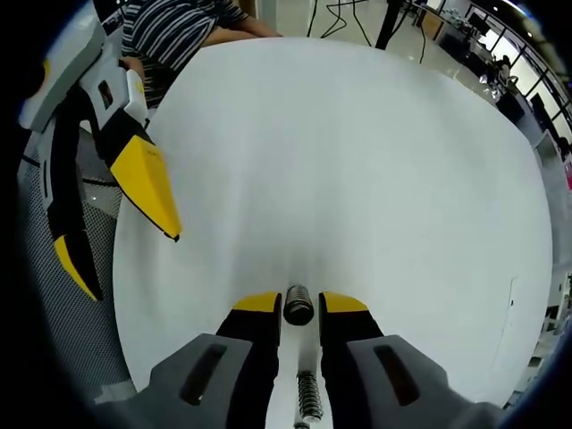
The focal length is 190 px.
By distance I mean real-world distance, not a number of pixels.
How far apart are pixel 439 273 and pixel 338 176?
14.2cm

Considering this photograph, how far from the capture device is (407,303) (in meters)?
0.133

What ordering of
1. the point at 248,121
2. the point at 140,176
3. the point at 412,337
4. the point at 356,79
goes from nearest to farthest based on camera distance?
the point at 140,176 < the point at 412,337 < the point at 248,121 < the point at 356,79

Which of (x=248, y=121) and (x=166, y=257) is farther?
(x=248, y=121)

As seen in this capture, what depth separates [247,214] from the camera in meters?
0.155

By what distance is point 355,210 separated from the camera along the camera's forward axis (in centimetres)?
15.6

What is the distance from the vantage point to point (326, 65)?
21.2 centimetres

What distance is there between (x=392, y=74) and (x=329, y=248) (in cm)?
29.4

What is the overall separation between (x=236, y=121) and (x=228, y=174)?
66 mm

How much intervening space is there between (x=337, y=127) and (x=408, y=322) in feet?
0.672

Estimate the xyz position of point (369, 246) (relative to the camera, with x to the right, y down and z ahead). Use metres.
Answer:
(0.064, 0.028, 0.148)

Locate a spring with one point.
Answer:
(298,306)

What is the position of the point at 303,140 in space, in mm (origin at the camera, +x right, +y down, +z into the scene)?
(10, -70, 174)

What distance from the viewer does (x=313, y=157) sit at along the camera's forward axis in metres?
0.169

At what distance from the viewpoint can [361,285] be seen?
0.139 metres

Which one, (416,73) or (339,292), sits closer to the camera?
(339,292)

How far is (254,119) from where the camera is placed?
0.182 m

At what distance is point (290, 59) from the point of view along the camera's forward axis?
21.6 centimetres
